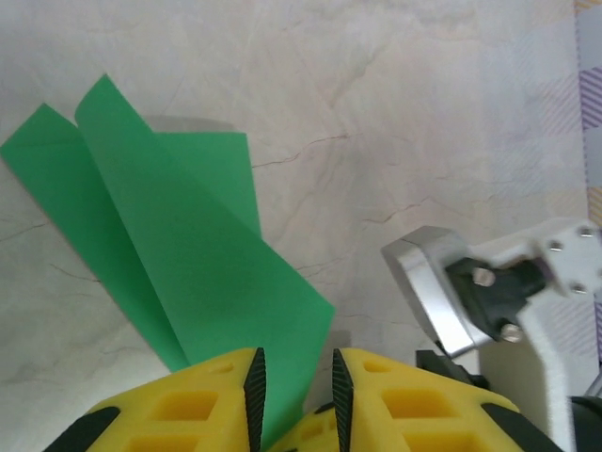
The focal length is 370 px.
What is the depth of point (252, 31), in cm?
15.7
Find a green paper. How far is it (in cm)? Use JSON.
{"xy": [230, 296], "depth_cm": 13.6}
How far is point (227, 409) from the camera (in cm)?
6.1
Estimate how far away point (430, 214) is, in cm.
24.1
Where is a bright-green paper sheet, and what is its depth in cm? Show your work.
Position in the image: (210, 277)
Edge pixels: (118, 305), (254, 197)
Size in the image = √((254 − 118)² + (305 − 197)²) = 174 px
True size ≈ 6.4 cm
Distance = focal length × true size ÷ size in the image = 370 × 6.4 ÷ 174 = 13.6 cm
